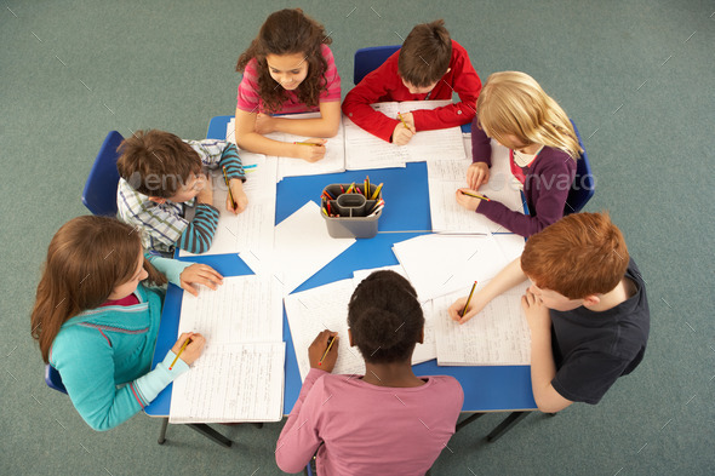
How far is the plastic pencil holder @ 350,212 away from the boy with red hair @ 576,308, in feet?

2.1 feet.

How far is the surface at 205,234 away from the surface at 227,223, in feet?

0.3 feet.

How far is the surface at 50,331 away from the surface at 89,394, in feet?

0.6 feet.

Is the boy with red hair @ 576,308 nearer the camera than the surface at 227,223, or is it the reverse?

The boy with red hair @ 576,308.

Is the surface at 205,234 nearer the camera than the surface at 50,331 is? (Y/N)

N.

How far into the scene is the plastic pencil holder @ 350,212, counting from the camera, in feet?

4.8 feet.

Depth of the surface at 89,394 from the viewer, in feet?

4.4 feet.

